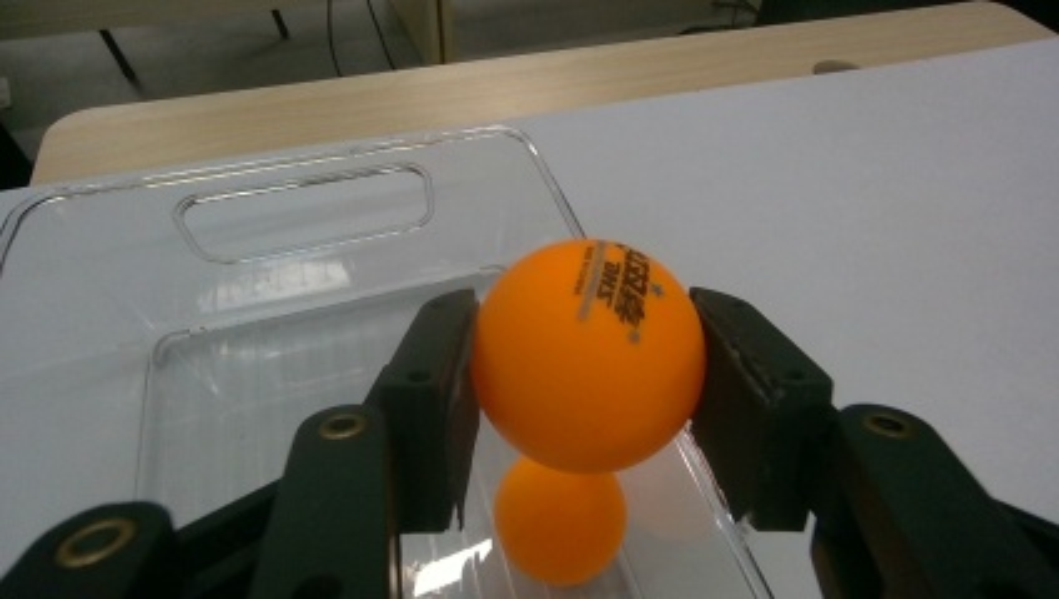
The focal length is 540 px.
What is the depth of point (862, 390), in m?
0.231
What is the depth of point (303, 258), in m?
0.250
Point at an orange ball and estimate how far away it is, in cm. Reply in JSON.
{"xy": [590, 343], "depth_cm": 7.1}
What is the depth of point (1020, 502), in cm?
20.6
